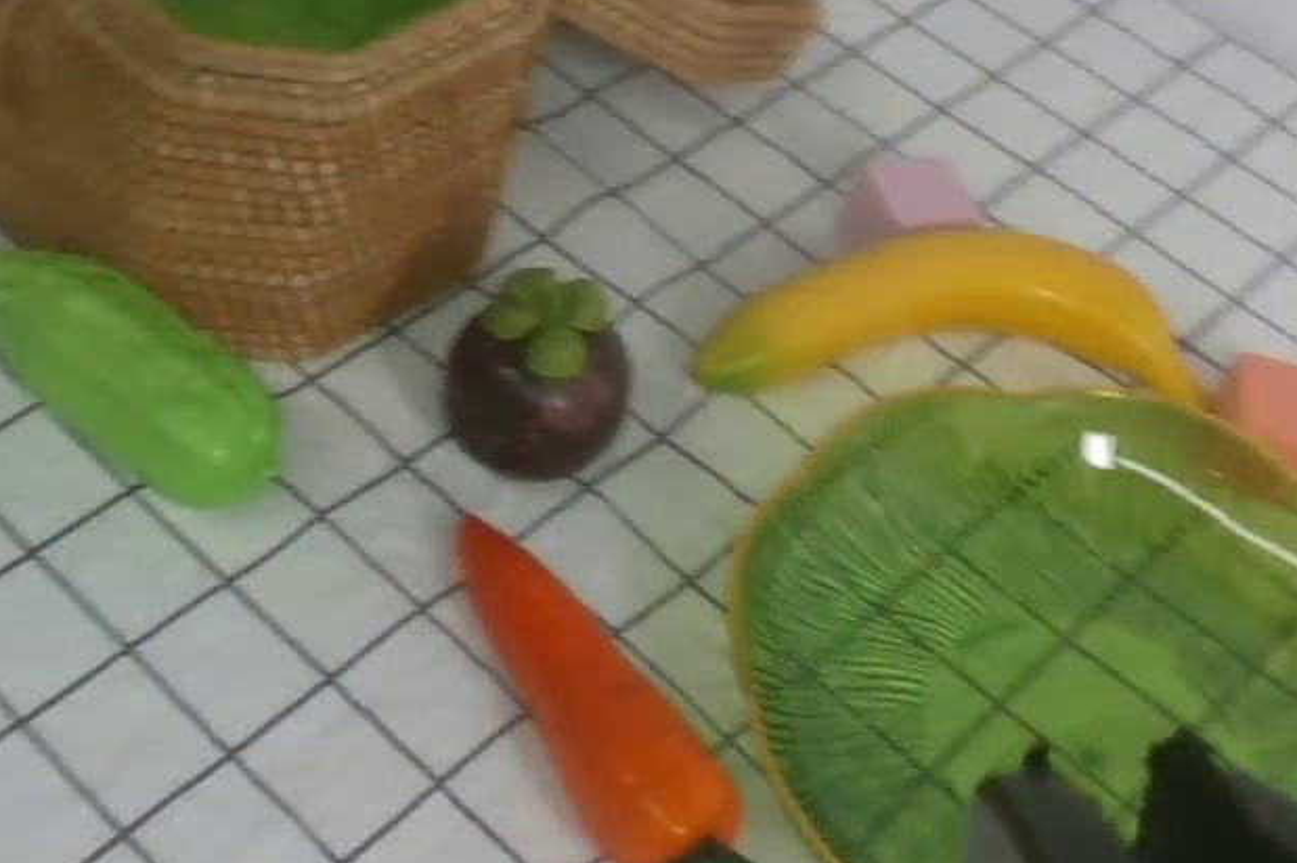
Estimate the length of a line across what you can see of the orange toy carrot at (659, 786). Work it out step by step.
True size ≈ 4.2 cm
Edges: (591, 839), (709, 748)
Apparent size = √((709 - 591)² + (839 - 748)²) = 149 px
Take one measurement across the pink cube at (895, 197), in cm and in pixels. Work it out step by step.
True size ≈ 4.6 cm
Edges: (843, 208), (965, 184)
Apparent size = √((965 - 843)² + (208 - 184)²) = 124 px
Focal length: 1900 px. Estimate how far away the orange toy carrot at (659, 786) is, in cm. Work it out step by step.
Distance = focal length · true size / apparent size = 1900 · 4.2 / 149 = 53.6 cm
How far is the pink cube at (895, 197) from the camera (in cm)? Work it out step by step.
Distance = focal length · true size / apparent size = 1900 · 4.6 / 124 = 70.5 cm
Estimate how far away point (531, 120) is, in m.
0.771
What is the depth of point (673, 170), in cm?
76.1
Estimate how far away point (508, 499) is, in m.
0.635
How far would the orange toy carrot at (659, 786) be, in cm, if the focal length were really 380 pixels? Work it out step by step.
Distance = focal length · true size / apparent size = 380 · 4.2 / 149 = 10.7 cm
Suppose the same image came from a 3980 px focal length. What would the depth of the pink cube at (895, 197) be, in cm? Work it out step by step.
Distance = focal length · true size / apparent size = 3980 · 4.6 / 124 = 147.6 cm
